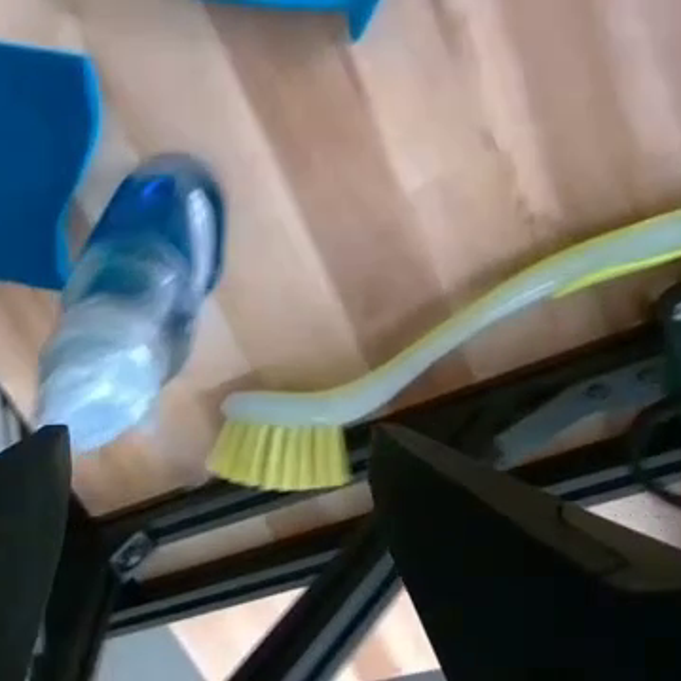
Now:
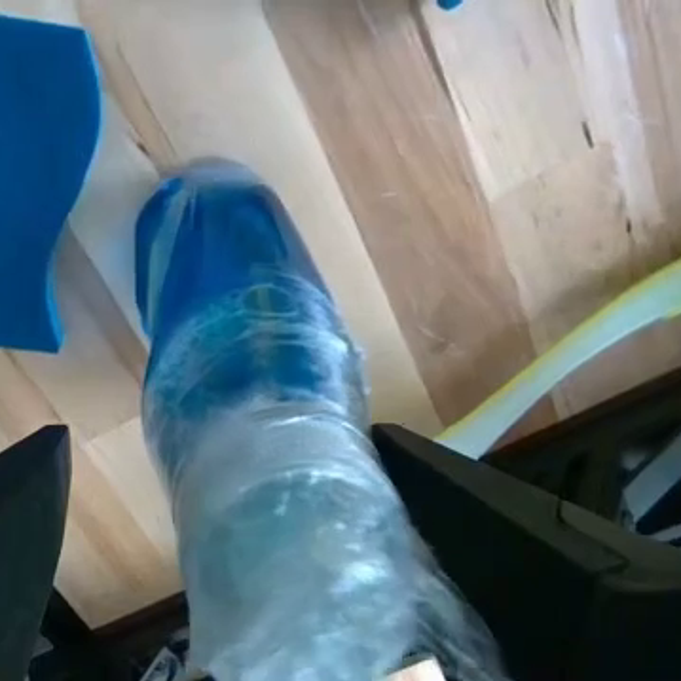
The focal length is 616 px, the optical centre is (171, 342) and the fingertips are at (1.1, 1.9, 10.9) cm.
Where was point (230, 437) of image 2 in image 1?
[74, 315]
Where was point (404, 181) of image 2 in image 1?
[335, 174]
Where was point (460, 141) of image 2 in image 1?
[379, 143]
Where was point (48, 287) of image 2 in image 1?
[57, 241]
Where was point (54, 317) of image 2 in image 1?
[61, 262]
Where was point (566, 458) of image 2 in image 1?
[469, 409]
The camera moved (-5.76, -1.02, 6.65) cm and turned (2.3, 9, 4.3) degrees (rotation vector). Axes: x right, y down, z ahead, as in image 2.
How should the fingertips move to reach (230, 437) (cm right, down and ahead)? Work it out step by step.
Same point in image 1: (74, 315)
Lens distortion: small
With the camera's turn undone = (74, 315) rotated by (-2.3, -9, -4.3) degrees = (-29, 351)
Shift in x = -29 - 230 = -259 px
Pixels from centre = -29 - 171 = -200 px
Depth = (focal length · move right - pixels from centre · move ahead) / shift = (616 · (-5.76) - (-200) · 6.65) / (-259) = (-3548.16 - (-1330)) / (-259) = -2218.16 / (-259) = 8.6 cm
Right of the camera = (x - centre x) · depth / focal length = (230 - 171) · 8.6 / 616 = 0.8 cm
Down from the camera = (y - centre y) · depth / focal length = (437 - 342) · 8.6 / 616 = 1.3 cm
From the fingertips = (right, down, depth) - fingertips = (0.8, 1.3, 8.6) - (1.1, 1.9, 10.9) = (-0.3, -0.6, -2.3) cm
Between the fingers? maybe
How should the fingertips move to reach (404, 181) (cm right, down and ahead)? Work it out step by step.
Same point in image 1: (335, 174)
Lens distortion: small
With the camera's turn undone = (335, 174) rotated by (-2.3, -9, -4.3) degrees = (222, 197)
Shift in x = 222 - 404 = -182 px
Pixels from centre = 222 - 171 = 51 px
Depth = (focal length · move right - pixels from centre · move ahead) / shift = (616 · (-5.76) - 51 · 6.65) / (-182) = (-3548.16 - 339.15) / (-182) = -3887.31 / (-182) = 21.4 cm
Right of the camera = (x - centre x) · depth / focal length = (404 - 171) · 21.4 / 616 = 8.1 cm
Down from the camera = (y - centre y) · depth / focal length = (181 - 342) · 21.4 / 616 = -5.6 cm
From the fingertips = (right, down, depth) - fingertips = (8.1, -5.6, 21.4) - (1.1, 1.9, 10.9) = (7.0, -7.5, 10.5) cm
Between the fingers? no
